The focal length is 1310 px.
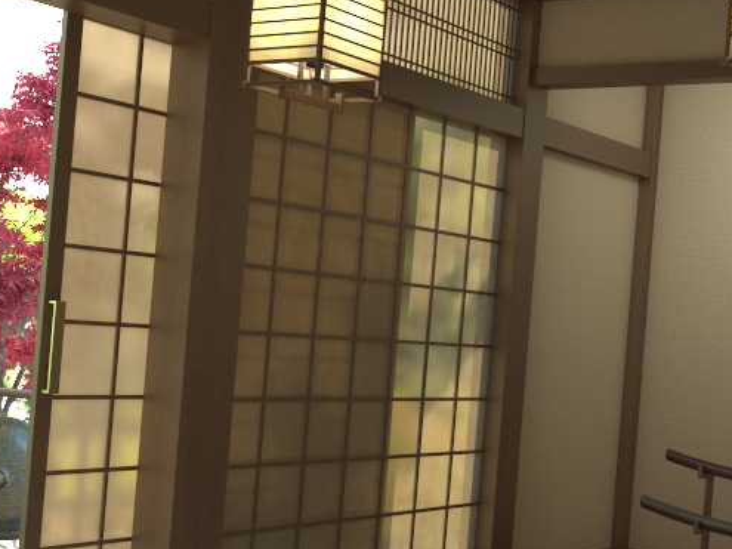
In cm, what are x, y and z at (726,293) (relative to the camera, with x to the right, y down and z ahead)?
(196, 10, 700)

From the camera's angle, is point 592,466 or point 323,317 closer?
point 323,317

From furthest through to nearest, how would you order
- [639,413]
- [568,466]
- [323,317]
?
[639,413]
[568,466]
[323,317]

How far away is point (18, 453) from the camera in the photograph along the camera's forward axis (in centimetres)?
638

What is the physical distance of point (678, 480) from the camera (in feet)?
23.3

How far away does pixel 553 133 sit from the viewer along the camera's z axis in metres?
6.43

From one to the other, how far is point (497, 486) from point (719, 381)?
1597mm

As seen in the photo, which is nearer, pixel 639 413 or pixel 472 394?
pixel 472 394

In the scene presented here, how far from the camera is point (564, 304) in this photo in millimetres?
6722

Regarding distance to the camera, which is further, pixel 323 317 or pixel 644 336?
pixel 644 336

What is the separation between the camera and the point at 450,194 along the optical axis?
19.4ft

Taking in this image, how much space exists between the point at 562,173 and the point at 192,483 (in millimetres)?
2857

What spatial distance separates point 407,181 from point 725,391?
7.94 feet

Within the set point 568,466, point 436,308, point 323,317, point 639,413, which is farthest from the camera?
point 639,413

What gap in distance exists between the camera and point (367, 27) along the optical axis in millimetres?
3004

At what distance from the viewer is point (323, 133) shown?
5.24 m

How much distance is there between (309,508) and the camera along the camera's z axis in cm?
527

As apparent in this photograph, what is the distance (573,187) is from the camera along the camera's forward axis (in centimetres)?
674

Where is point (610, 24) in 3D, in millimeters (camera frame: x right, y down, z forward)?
(1132, -1161, 6048)

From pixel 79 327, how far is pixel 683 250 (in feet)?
12.6

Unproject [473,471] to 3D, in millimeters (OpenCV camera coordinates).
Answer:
(511, 932, 6171)

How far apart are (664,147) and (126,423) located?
3.85 meters

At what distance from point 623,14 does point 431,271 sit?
1.50 m
